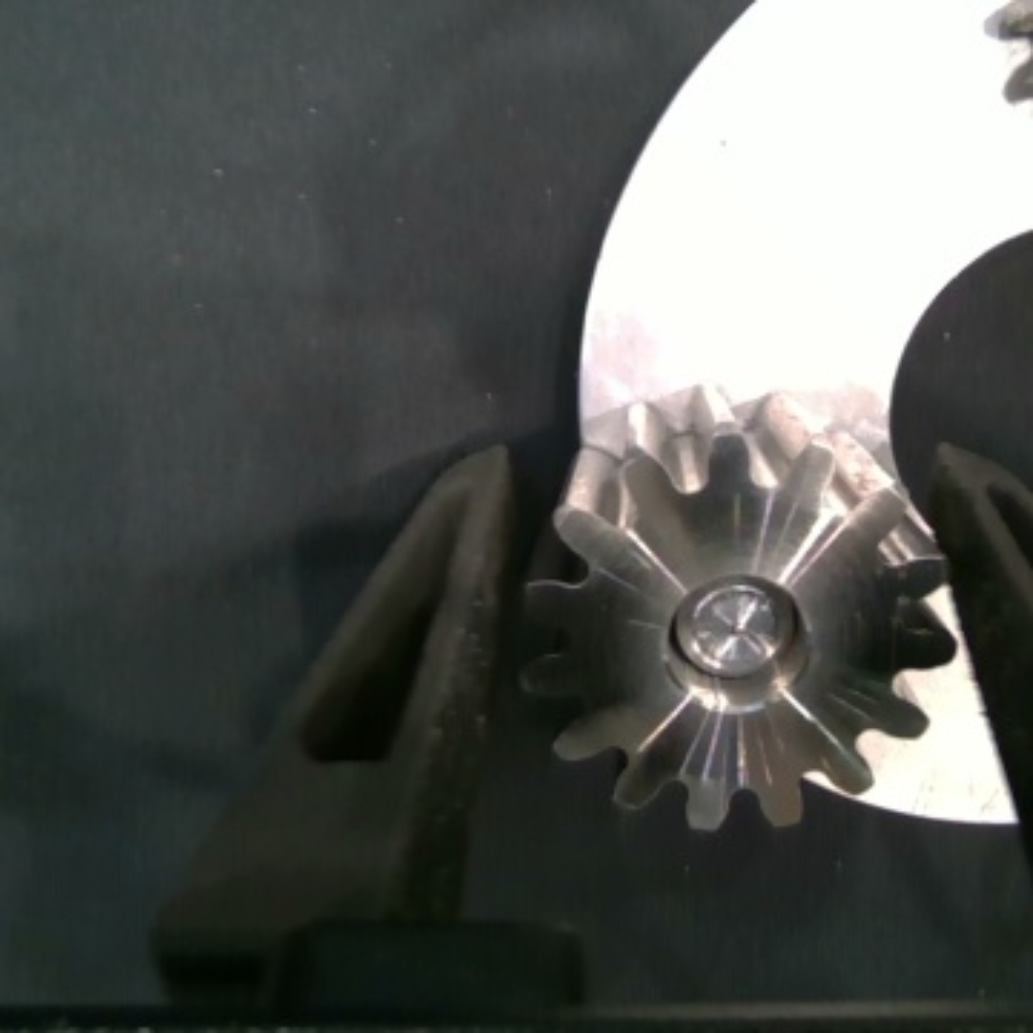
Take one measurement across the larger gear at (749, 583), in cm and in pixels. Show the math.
True span ≈ 4.5 cm
Opposite edges: (687, 788), (802, 415)
Span in pixels = √((802 − 687)² + (788 − 415)²) = 390 px
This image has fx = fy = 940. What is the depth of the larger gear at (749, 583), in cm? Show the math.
Distance from the camera = focal length × true span / span in pixels = 940 × 4.5 / 390 = 10.8 cm
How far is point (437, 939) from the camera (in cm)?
6.0
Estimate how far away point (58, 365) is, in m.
0.13
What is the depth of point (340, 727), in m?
0.08
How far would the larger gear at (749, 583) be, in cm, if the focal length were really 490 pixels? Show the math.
Distance from the camera = focal length × true span / span in pixels = 490 × 4.5 / 390 = 5.7 cm
